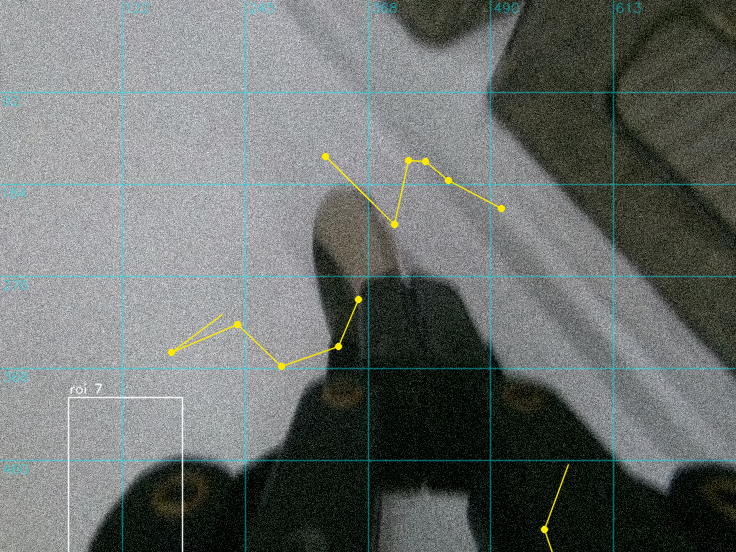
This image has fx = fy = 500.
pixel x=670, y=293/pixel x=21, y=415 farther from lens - pixel x=670, y=293
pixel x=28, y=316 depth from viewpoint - 5 inches
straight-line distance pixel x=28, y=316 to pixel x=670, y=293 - 7 inches
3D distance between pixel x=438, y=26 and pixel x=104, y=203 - 5 inches
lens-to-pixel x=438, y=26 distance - 6 inches
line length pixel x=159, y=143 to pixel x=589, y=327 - 5 inches
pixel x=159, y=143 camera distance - 6 inches
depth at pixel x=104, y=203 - 5 inches
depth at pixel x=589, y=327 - 5 inches
